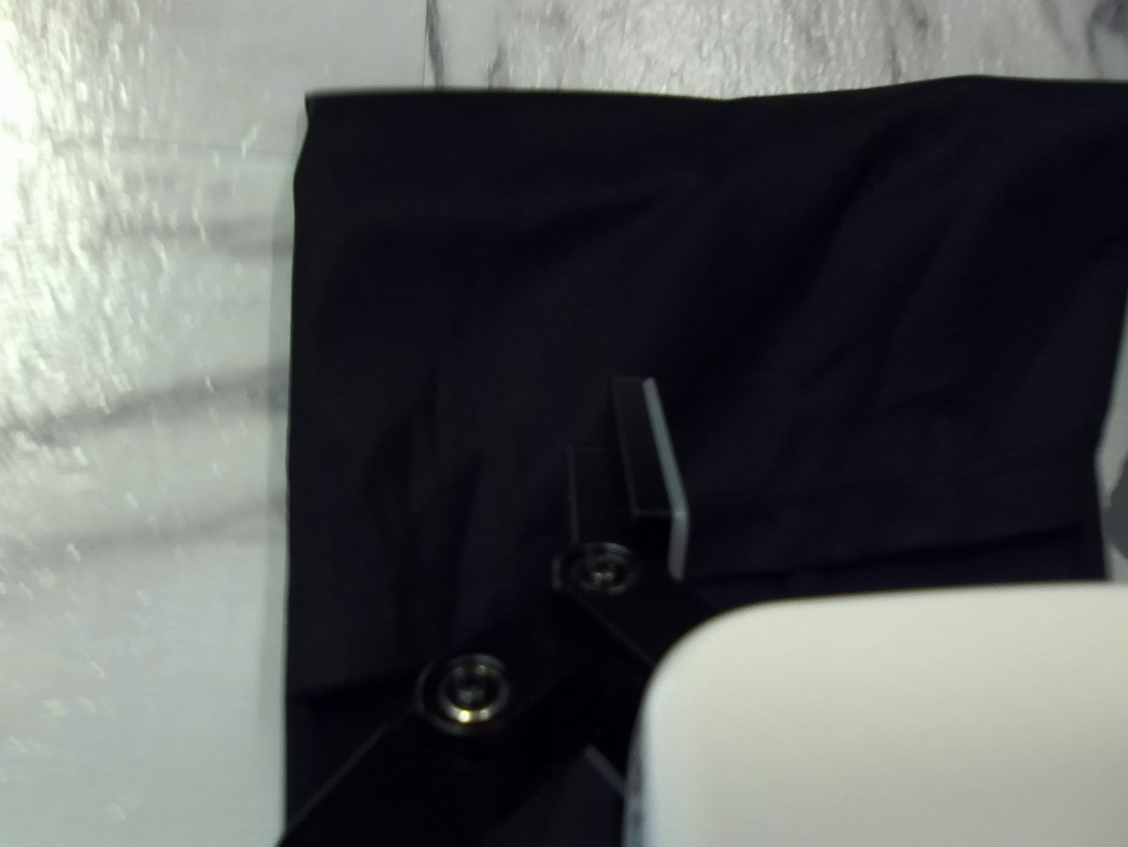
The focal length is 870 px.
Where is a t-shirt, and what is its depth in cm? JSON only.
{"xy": [751, 252], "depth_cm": 25.8}
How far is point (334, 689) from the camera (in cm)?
23.7
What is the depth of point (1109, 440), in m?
0.297
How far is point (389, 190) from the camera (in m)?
0.255
